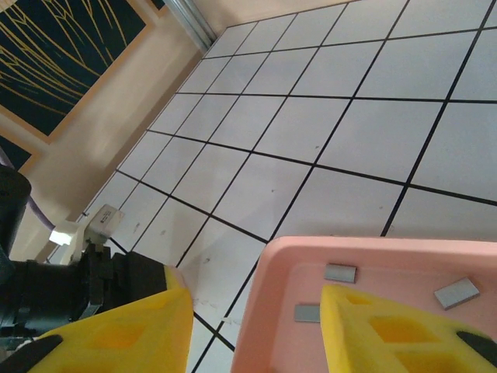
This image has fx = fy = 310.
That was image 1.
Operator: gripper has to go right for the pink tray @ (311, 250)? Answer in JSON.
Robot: {"answer": true}
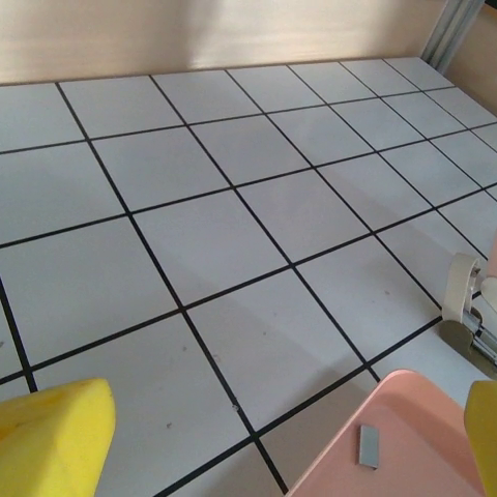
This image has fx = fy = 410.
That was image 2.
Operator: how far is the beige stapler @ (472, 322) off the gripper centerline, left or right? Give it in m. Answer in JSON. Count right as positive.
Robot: {"right_m": 0.148}
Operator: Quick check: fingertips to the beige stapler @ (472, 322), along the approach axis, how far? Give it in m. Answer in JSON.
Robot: {"answer_m": 0.198}
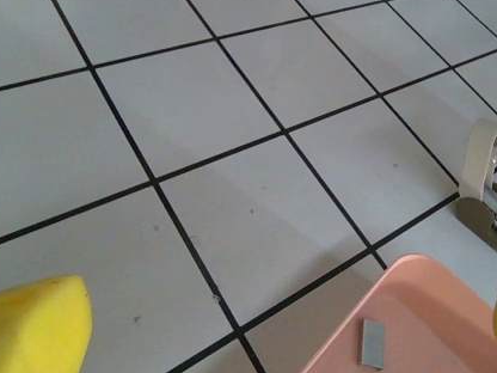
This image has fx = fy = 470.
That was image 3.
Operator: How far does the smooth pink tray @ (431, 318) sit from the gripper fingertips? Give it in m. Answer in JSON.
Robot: {"answer_m": 0.210}
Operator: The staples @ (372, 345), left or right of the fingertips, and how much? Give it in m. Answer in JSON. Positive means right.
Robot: {"right_m": 0.045}
